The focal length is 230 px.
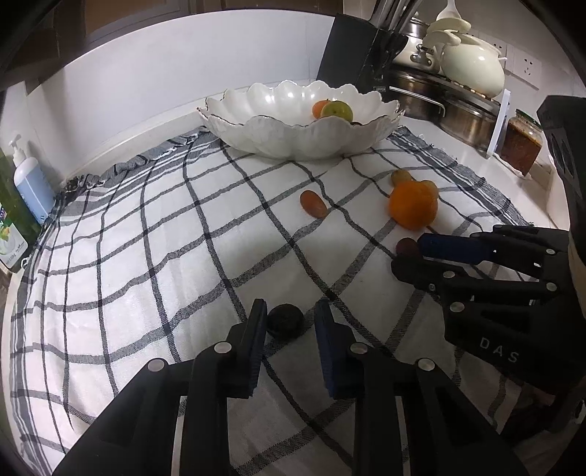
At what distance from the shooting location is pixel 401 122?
0.397 metres

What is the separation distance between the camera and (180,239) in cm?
18.3

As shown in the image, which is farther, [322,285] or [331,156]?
[331,156]

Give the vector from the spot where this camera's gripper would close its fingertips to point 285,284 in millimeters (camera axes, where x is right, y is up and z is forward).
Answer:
(-3, 11, 20)

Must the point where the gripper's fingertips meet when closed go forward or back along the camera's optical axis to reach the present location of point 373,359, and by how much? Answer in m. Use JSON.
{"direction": "back", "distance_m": 0.064}

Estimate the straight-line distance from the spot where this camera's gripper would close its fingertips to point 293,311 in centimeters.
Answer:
0.4

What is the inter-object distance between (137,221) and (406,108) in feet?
1.916

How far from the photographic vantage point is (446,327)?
0.074m

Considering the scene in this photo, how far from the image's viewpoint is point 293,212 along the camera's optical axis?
0.198m

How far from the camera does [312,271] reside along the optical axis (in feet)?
0.515

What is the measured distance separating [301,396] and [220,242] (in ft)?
0.425

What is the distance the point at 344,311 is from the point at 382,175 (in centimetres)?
17.4

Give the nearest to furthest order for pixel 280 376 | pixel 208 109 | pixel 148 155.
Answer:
pixel 280 376, pixel 208 109, pixel 148 155

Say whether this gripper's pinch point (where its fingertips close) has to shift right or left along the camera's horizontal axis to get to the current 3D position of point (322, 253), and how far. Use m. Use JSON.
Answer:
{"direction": "right", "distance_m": 0.024}

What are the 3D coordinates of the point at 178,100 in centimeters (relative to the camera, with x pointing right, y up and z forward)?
(-20.9, 27.7, 31.5)

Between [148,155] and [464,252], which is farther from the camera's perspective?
[148,155]

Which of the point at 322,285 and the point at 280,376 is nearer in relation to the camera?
the point at 280,376

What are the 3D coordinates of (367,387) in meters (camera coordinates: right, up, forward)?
(0.022, -0.041, 0.054)

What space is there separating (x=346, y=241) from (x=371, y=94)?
306mm

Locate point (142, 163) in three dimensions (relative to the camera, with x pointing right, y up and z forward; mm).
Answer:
(-243, 139, 292)

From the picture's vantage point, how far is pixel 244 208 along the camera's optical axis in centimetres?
20.4

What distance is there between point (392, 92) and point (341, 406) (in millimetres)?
579

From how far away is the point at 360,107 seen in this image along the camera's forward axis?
31.6 cm

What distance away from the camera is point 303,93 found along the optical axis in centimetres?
35.9

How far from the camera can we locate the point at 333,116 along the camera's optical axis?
6.75 inches

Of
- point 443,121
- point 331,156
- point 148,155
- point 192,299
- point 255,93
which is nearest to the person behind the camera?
point 192,299

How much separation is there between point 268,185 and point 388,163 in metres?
0.159
